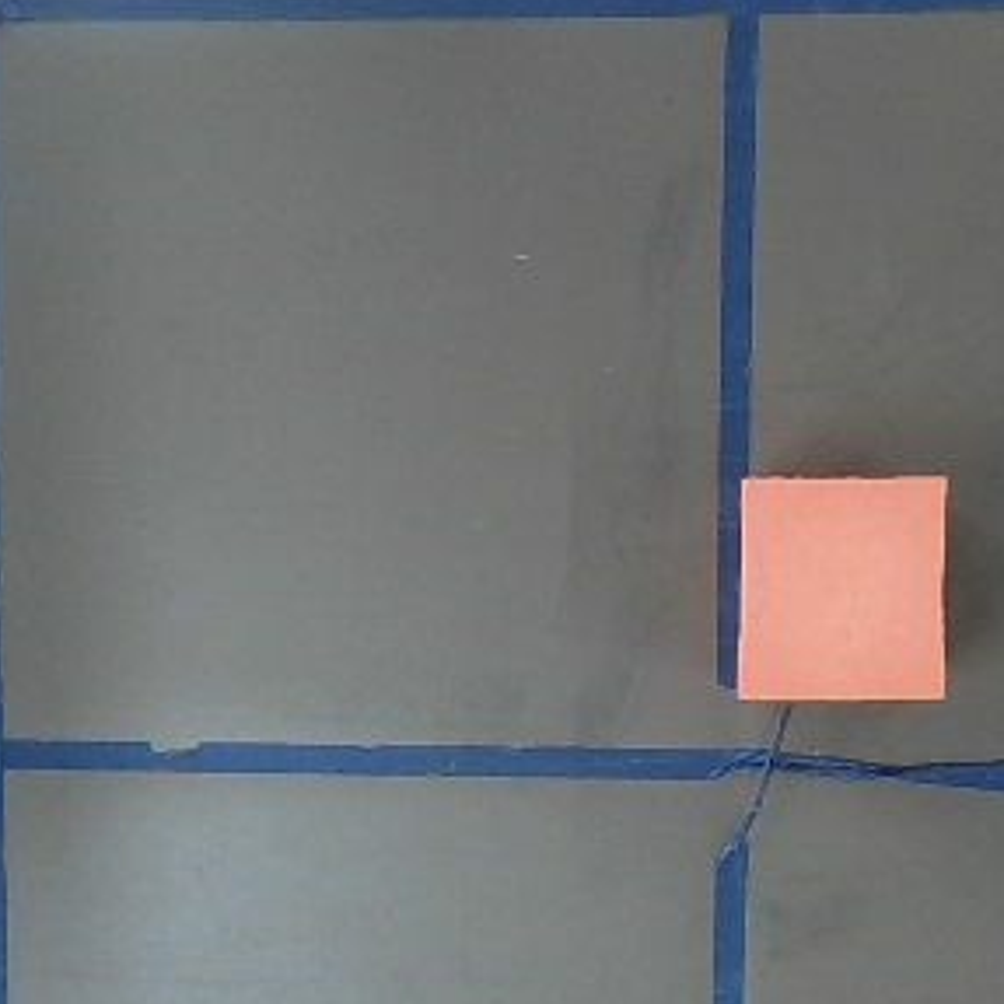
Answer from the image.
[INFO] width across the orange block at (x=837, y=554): 0.056 meters
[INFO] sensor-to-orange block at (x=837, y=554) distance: 0.462 meters
